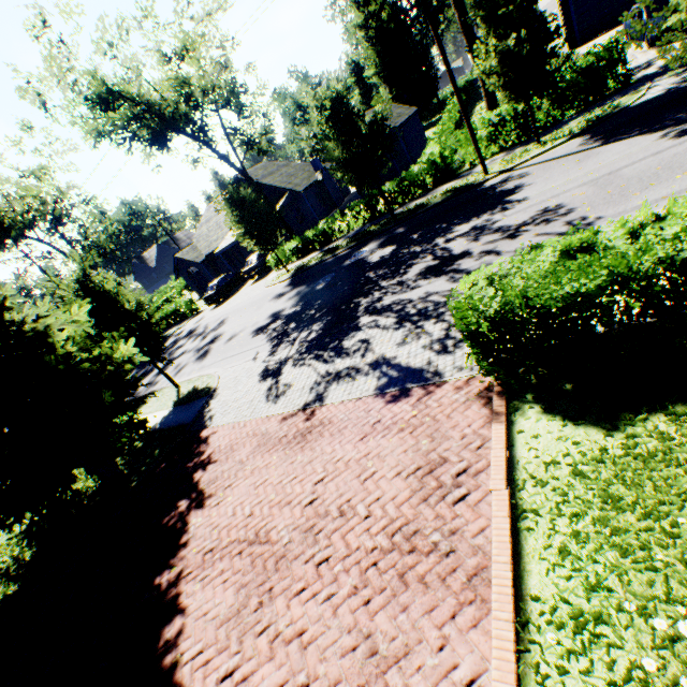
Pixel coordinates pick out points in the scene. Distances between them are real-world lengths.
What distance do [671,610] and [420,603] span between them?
206 cm

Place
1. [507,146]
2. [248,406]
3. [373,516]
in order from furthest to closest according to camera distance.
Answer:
[507,146] → [248,406] → [373,516]

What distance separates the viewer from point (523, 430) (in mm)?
4797

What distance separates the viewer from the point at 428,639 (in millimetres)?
3264

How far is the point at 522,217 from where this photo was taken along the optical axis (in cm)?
1034

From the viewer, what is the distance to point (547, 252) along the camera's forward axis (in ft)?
15.9

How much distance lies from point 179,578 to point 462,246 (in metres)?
11.0

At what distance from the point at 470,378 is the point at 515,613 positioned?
3.79 m

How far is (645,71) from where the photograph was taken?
14758 millimetres

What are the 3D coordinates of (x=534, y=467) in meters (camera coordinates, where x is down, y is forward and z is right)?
(1.55, 4.30, 2.39)

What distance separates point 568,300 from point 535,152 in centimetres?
1301

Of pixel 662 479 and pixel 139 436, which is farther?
pixel 139 436

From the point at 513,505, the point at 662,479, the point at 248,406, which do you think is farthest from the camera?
the point at 248,406

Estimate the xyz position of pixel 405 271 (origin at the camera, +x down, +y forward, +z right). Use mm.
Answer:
(-2553, 12102, 2174)

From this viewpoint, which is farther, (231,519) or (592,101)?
(592,101)

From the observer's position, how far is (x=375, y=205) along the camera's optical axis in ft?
68.8

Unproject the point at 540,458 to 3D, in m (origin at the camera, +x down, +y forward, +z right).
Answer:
(1.46, 4.36, 2.50)

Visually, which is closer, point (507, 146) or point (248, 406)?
point (248, 406)

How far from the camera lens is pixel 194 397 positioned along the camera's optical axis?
13508 mm

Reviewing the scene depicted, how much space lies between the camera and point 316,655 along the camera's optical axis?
3639 millimetres

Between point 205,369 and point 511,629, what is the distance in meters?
15.4

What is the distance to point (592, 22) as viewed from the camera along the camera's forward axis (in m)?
23.6

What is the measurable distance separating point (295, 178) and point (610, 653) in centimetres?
3714
